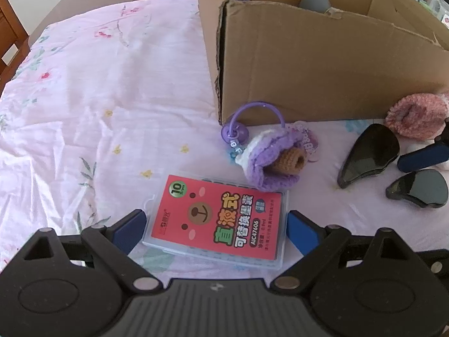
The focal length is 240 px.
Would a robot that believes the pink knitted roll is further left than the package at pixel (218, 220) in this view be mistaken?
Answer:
Yes
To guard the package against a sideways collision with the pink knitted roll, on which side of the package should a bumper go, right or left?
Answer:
Right
